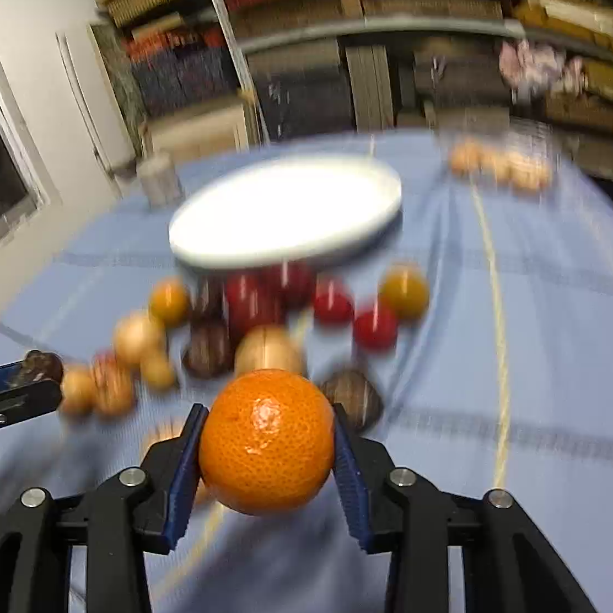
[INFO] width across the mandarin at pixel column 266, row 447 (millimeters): 39
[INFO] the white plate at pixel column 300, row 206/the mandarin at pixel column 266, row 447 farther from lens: white plate
